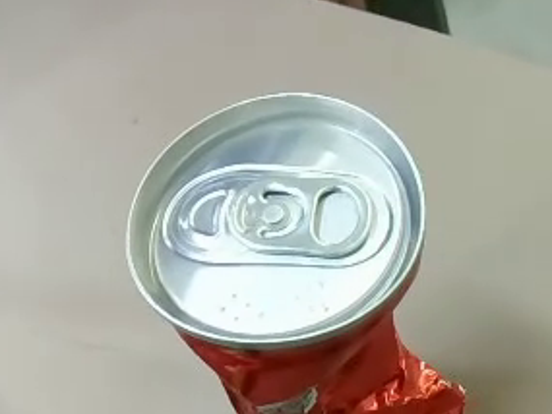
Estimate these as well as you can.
Q: Work out how far point (258,269) is from the red can at (305,300). Report lengths in centimetres. Tell me briefly.
A: About 1.0 cm.
Q: Estimate how far point (198,341) lies from point (477,320) in the physical scene. Report lengths in centimetres. Tell me briefly.
A: 12.8 cm
Q: Given point (57,260) and the red can at (305,300), return the one closer to the camera. Tell me briefly.
A: The red can at (305,300), it seems.
Q: Point (336,345): more than 30 cm from the lens or not? (Y/N)
A: N
Q: What distance is point (47,159) from the camera at, in centimetres? Tell me briefly.
A: About 36.1 cm.
Q: Which one is closer to the lens, point (477,320) or point (16,91), in this image? Tell me briefly.
A: It looks like point (477,320) is nearer.
Q: What's the camera's distance to point (198,341), in centimetres? Tell me briefly.
A: Approximately 11.5 cm.
Q: What's the depth to point (258,269), in centimetres? Tell me briefly.
A: 11.5 cm or so.
